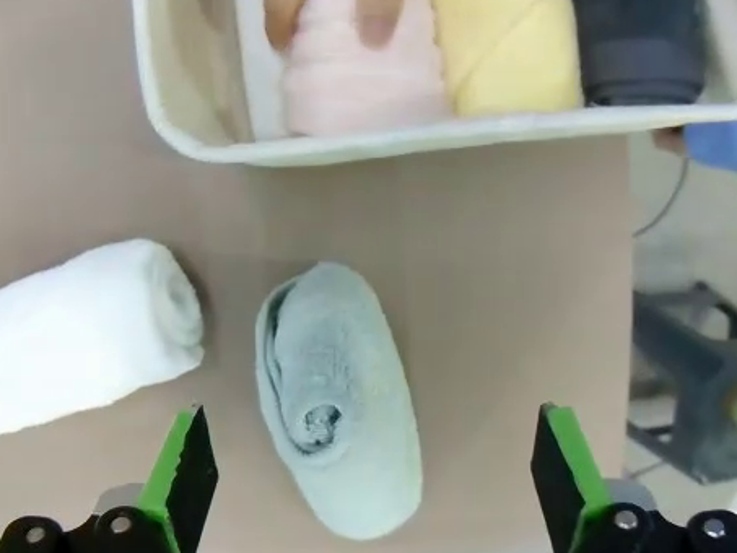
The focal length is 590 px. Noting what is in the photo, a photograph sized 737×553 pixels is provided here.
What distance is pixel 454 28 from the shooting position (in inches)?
10.98

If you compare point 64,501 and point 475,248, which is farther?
point 64,501

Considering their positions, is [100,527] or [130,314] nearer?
[100,527]

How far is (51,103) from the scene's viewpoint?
339 mm

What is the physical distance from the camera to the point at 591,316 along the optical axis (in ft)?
1.24

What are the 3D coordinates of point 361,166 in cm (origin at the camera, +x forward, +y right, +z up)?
(35.4, -0.4, 6.7)

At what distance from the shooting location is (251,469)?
0.39 metres

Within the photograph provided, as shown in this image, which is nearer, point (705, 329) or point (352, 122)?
point (352, 122)

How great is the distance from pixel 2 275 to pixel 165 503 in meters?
0.34

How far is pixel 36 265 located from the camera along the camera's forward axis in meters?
0.36

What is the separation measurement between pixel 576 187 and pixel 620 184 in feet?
0.11

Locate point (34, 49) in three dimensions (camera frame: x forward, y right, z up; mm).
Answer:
(331, -223, 151)

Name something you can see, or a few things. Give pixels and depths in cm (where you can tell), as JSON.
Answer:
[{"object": "white roll", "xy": [59, 337], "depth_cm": 29.7}, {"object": "pink roll", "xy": [345, 72], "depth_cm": 27.2}, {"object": "green towel", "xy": [335, 420]}]

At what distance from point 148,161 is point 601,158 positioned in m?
0.29

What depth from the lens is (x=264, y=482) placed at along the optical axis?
1.300 ft

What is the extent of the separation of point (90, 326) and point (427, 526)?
27.2 centimetres

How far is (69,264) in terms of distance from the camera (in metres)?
0.31

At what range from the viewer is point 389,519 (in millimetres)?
364
